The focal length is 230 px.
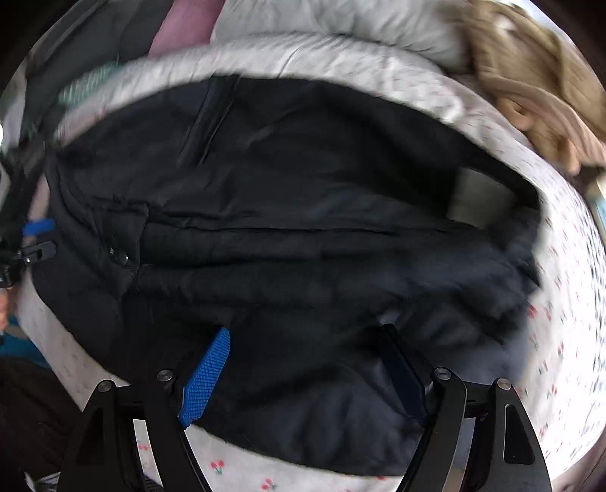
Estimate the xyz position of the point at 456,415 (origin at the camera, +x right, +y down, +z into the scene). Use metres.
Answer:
(0.045, 0.046, 0.049)

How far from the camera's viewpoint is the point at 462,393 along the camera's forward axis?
5.8 centimetres

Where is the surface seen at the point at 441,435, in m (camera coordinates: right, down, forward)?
(0.036, 0.046, 0.042)

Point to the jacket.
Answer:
(303, 226)

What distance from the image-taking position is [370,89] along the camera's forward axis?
338 millimetres

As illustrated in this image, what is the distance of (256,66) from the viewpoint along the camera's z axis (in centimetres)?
36.0

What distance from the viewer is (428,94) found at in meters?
0.337

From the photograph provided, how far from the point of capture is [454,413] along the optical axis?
49 mm

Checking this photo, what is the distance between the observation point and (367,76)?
0.343m

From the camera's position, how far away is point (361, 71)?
0.348 m

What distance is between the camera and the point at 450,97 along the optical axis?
346 mm
